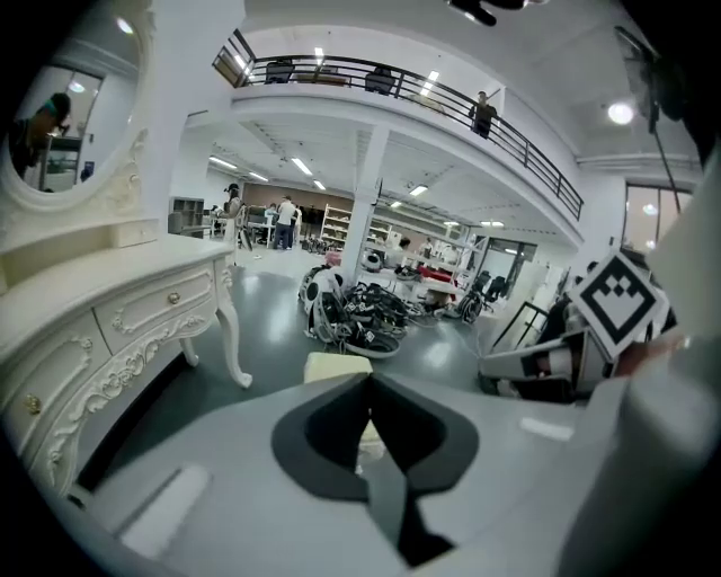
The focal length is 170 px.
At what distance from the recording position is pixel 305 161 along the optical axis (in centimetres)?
383.0

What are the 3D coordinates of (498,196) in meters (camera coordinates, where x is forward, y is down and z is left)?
(3.008, -2.112, -3.028)

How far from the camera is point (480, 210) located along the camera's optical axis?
422.5cm

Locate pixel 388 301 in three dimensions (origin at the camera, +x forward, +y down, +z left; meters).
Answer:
(2.127, 0.156, -0.286)

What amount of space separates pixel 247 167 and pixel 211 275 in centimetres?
577.7

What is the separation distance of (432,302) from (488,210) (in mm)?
3665

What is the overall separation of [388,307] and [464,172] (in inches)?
114.92

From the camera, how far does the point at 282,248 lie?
5.093 metres

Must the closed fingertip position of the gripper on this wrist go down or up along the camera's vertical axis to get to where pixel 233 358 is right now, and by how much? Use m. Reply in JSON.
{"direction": "down", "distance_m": 0.272}

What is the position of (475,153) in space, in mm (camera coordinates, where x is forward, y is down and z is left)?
(1882, -2037, -1658)

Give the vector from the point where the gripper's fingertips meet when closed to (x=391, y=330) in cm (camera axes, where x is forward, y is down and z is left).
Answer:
(152.1, 35.6, -24.7)

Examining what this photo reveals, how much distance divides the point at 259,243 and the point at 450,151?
18.881 feet

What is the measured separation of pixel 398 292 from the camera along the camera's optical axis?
3324 mm

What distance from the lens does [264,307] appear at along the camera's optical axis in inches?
60.73

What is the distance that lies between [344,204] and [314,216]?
120.0 centimetres

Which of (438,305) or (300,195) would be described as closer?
(438,305)

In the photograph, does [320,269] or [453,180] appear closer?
[320,269]

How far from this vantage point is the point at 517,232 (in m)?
4.309

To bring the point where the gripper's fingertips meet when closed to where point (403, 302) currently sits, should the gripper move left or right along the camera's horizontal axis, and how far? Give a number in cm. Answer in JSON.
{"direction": "right", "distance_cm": 55.4}

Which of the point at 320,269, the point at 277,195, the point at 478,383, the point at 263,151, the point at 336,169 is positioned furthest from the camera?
the point at 277,195

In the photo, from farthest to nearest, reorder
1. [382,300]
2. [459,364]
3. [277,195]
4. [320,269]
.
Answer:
[277,195] > [382,300] > [320,269] > [459,364]

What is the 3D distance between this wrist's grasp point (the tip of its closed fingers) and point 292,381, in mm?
1013

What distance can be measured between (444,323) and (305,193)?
240.38 inches

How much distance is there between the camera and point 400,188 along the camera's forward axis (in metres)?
3.958

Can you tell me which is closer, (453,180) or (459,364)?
(459,364)

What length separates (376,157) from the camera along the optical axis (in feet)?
6.170

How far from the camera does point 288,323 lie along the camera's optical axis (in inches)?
55.27
